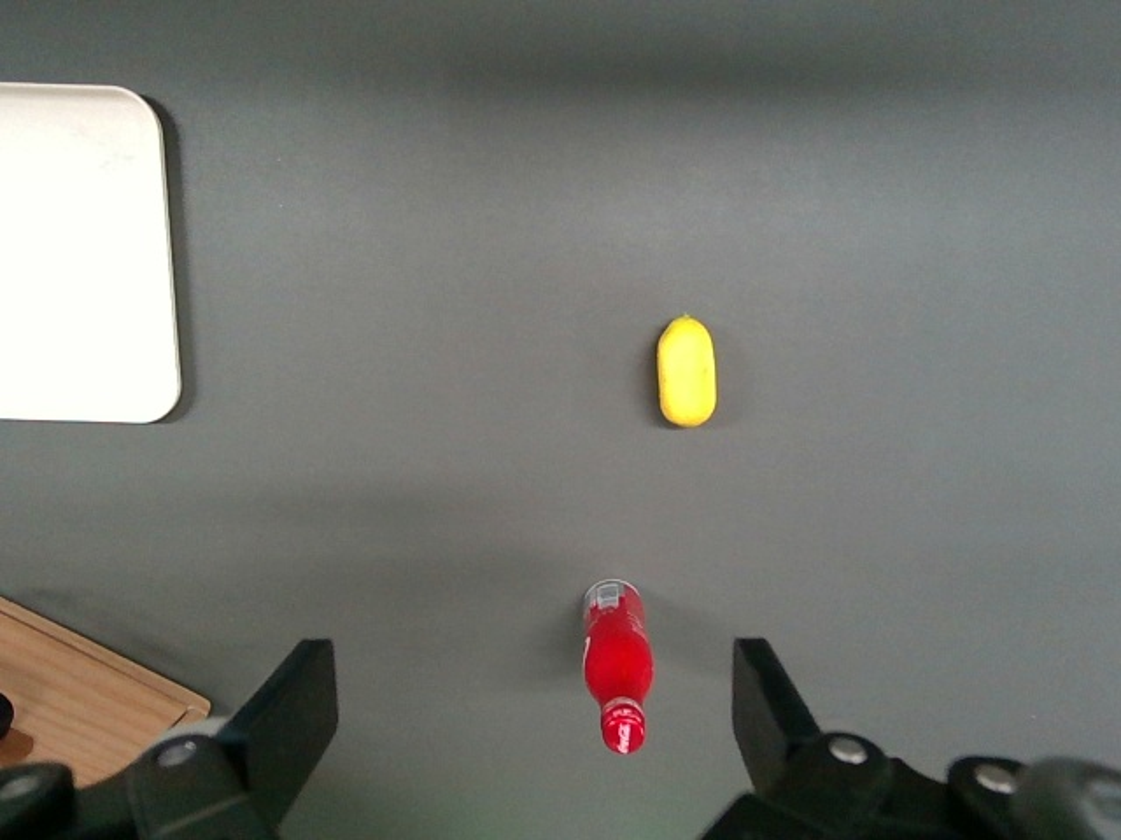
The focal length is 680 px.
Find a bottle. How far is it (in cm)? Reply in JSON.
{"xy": [617, 648], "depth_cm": 49.2}
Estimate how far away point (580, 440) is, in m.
0.581
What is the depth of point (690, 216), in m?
0.549
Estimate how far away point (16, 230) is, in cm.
54.7
